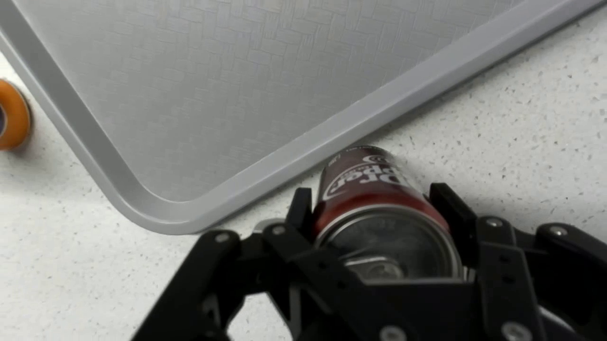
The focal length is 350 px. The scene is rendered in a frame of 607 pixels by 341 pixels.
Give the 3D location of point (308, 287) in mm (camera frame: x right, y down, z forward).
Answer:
(0, 31, 88)

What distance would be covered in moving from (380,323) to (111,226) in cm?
27.6

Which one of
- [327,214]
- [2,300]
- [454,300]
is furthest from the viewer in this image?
[2,300]

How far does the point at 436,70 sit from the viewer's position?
0.202 m

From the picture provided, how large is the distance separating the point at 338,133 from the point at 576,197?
15.5cm

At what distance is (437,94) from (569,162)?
0.315 ft

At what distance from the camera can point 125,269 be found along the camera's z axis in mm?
292

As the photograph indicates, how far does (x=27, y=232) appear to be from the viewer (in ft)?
0.984

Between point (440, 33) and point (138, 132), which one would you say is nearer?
point (440, 33)

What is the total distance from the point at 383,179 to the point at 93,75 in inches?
8.88

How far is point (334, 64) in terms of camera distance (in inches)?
8.69

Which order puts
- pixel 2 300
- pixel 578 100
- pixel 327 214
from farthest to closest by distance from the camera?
pixel 2 300
pixel 578 100
pixel 327 214

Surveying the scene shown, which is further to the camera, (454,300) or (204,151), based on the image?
(204,151)

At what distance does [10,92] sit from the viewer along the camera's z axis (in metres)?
0.257

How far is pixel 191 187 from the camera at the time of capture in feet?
0.852

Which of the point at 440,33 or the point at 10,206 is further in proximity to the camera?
the point at 10,206

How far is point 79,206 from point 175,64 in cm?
14.8

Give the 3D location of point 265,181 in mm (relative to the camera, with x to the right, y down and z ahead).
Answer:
(-28, 10, 233)

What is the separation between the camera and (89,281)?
0.302 m

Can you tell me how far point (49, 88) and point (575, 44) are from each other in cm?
34.0

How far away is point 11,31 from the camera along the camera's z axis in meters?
0.240

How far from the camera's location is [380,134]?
0.750 feet

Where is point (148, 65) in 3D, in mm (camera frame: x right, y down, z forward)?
(-111, -71, 241)
